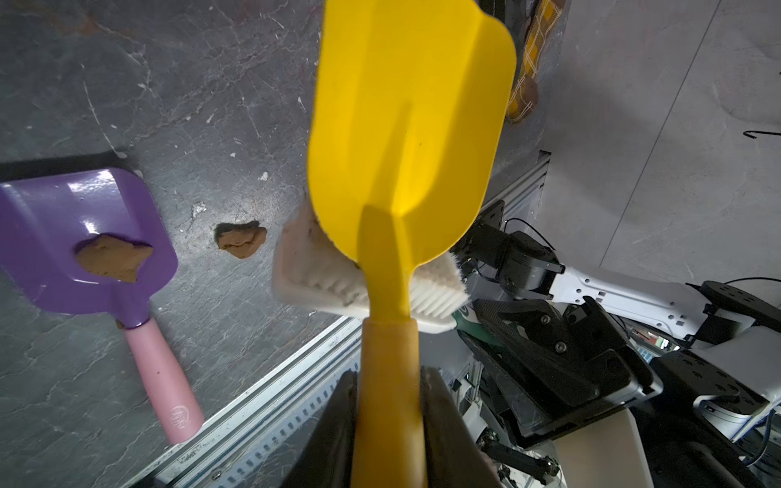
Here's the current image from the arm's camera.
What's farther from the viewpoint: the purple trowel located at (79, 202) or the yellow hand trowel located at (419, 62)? The purple trowel.
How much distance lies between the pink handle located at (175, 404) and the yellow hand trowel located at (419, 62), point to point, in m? 0.269 metres.
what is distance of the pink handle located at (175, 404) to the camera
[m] 0.204 metres.
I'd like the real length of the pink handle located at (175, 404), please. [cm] 9.4 centimetres.
